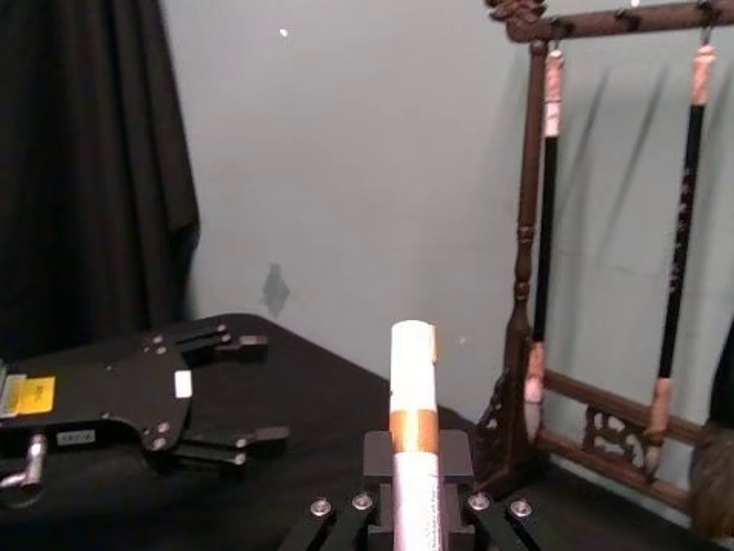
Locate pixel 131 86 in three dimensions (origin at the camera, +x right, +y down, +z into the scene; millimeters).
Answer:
(-341, -274, 879)

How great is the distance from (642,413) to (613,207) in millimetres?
143

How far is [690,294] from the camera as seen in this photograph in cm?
38.8

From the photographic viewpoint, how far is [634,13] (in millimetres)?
319

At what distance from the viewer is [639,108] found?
0.390 meters

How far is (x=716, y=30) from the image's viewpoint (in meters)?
0.345

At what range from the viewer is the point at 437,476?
15.2cm

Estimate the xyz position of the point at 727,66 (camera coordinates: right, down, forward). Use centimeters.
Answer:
(21.3, -12.3, 34.5)

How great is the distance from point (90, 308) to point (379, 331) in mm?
492

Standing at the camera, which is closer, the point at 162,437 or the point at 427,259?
the point at 162,437

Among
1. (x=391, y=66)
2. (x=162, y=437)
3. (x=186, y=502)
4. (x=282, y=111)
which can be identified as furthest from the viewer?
(x=282, y=111)

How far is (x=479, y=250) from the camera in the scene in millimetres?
528

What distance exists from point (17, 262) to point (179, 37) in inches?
15.57

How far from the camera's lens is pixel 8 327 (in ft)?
2.741

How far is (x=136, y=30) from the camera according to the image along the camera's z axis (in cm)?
88.4

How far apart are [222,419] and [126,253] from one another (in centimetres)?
41.7

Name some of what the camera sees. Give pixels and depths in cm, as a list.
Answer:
- marker (414, 417): 16.1 cm

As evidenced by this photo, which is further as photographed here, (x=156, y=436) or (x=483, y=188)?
(x=483, y=188)
